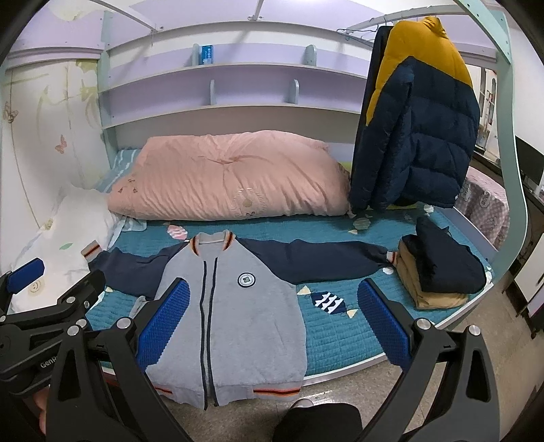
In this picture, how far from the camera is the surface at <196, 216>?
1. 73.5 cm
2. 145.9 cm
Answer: 1. 73.5 cm
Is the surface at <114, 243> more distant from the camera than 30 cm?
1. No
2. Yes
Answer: 2. Yes
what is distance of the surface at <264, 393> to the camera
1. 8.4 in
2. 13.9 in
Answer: 2. 13.9 in
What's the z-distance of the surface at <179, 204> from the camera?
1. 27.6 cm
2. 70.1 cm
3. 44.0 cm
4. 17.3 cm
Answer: 2. 70.1 cm
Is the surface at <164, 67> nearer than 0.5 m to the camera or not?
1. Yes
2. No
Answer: 2. No
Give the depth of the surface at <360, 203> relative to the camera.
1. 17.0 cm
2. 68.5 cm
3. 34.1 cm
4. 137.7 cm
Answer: 2. 68.5 cm
